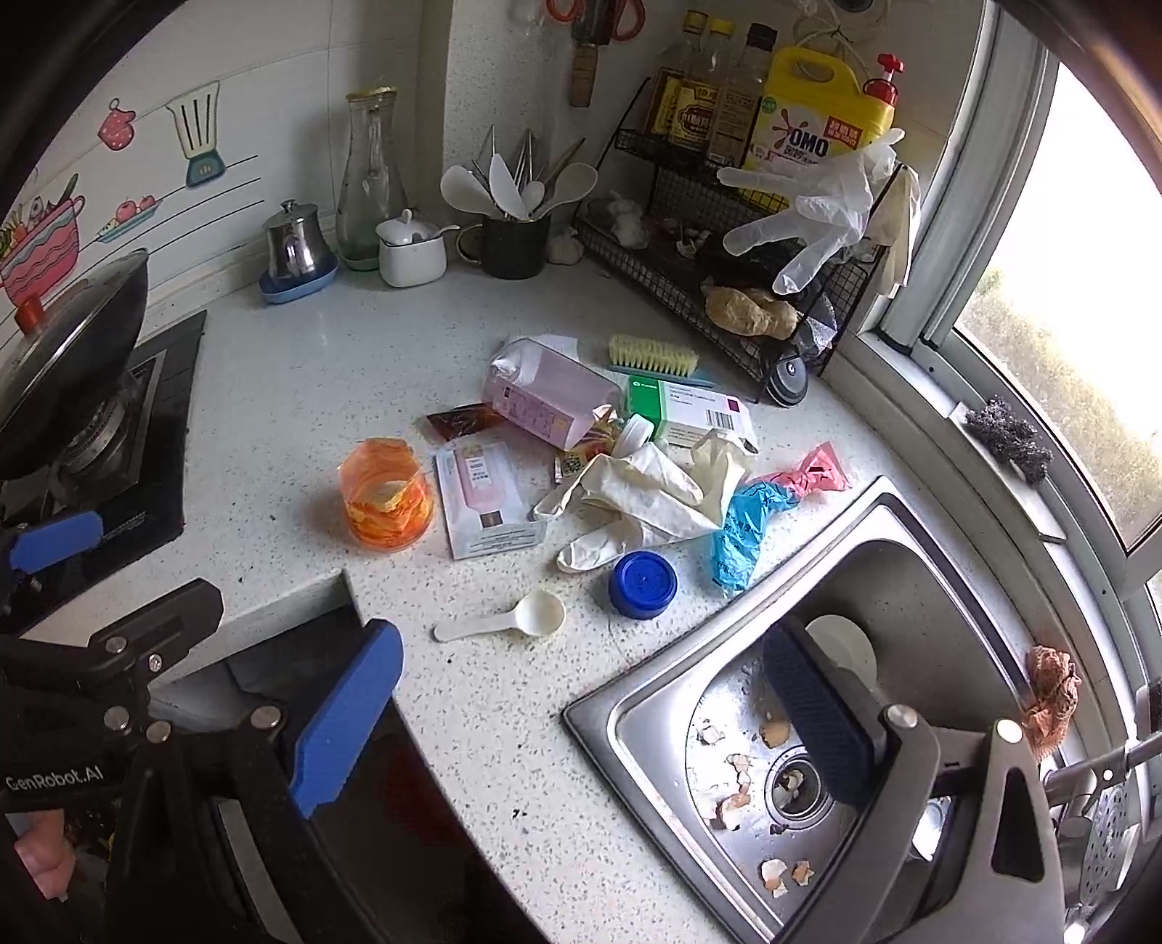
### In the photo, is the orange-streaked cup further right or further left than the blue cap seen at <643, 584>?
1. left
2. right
1

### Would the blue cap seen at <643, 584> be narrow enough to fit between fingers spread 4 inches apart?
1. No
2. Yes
2

